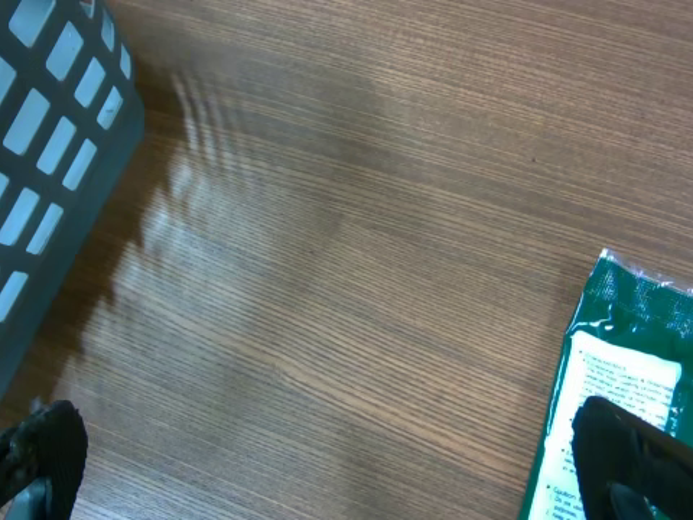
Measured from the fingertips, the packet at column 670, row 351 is twenty-two centimetres away.
